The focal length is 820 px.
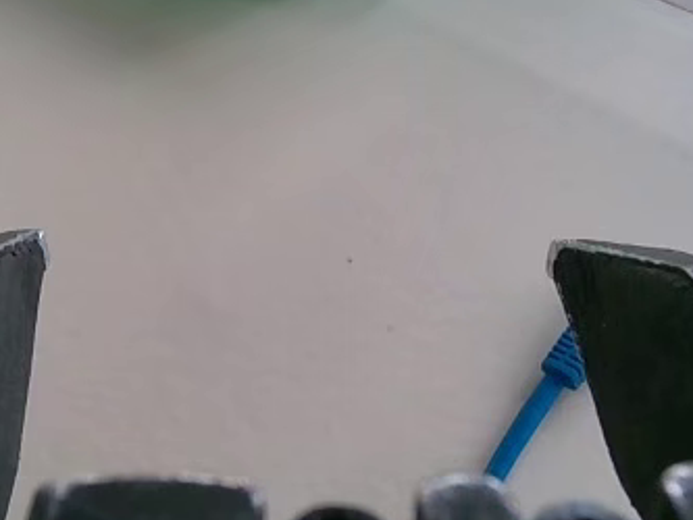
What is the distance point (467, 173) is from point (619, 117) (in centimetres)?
5.2

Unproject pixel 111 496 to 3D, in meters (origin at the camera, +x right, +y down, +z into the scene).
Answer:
(-0.015, 0.015, 0.051)

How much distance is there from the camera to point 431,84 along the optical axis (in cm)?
26.6

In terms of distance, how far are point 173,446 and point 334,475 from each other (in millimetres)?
38

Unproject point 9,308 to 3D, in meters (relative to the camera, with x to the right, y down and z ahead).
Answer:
(-0.036, 0.005, 0.084)

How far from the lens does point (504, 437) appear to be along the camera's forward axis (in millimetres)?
197

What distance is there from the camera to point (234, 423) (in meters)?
0.197

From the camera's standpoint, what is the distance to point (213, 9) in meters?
0.285

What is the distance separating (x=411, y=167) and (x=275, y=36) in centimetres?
7.2

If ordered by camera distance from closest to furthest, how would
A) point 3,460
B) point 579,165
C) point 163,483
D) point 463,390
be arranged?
1. point 163,483
2. point 3,460
3. point 463,390
4. point 579,165

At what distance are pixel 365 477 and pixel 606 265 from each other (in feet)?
0.366

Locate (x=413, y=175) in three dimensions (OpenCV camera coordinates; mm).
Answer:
(19, -25, 244)

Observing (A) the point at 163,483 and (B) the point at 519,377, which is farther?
(B) the point at 519,377

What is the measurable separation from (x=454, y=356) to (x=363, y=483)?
1.59 inches

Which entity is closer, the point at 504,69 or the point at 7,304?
the point at 7,304

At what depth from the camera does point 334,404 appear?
0.201 meters

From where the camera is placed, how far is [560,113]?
0.260 meters

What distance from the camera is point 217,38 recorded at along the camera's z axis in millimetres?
277

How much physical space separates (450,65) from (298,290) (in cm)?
9.8

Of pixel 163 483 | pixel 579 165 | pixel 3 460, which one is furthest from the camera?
pixel 579 165

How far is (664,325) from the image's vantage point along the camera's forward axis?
8.3 cm

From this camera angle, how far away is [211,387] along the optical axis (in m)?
0.202

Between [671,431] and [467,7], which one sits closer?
[671,431]
